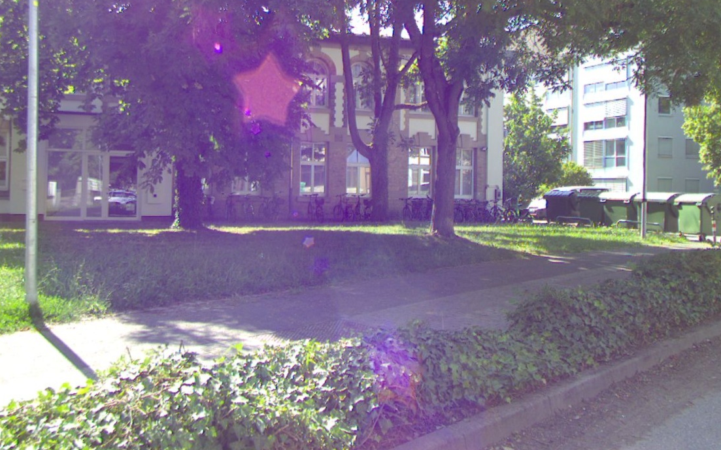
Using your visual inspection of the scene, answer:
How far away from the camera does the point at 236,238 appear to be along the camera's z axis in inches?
587

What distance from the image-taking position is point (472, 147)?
99.0 ft

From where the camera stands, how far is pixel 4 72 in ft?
52.1

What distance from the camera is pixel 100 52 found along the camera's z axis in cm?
1146

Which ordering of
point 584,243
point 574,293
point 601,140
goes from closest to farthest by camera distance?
point 574,293 < point 584,243 < point 601,140

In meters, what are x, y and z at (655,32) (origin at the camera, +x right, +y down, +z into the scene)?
(3.63, -2.33, 8.48)

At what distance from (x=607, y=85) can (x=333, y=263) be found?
2004 inches

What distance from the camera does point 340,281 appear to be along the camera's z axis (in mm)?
9090

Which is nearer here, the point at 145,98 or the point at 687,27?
the point at 687,27

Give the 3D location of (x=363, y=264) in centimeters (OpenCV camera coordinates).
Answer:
(2, 60, 1054)

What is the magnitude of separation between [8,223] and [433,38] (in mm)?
13883

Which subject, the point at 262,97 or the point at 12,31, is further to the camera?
the point at 12,31

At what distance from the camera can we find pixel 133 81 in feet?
38.1

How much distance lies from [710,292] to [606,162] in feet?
168

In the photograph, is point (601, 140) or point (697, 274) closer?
point (697, 274)

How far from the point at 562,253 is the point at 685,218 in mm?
9967

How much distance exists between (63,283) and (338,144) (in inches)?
823

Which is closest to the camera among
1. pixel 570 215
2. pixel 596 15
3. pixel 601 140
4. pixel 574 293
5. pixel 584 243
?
pixel 574 293

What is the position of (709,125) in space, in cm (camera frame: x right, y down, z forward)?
(1884, -532, 3790)

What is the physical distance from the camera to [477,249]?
44.0 feet

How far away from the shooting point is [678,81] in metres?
10.1

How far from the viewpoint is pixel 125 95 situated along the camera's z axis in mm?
11725

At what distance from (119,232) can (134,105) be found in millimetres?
4686
